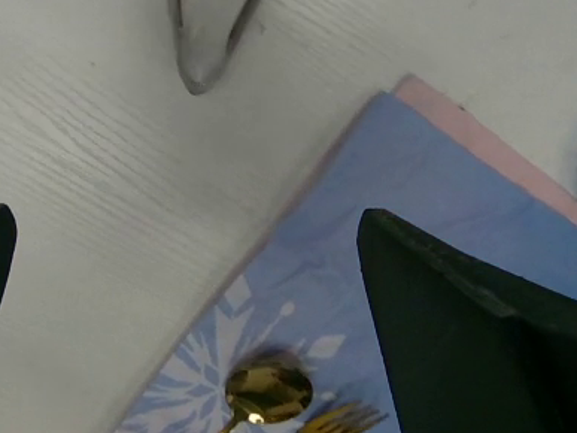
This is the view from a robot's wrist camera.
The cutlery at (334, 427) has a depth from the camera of 11.6 in.
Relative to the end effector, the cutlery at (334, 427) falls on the right.
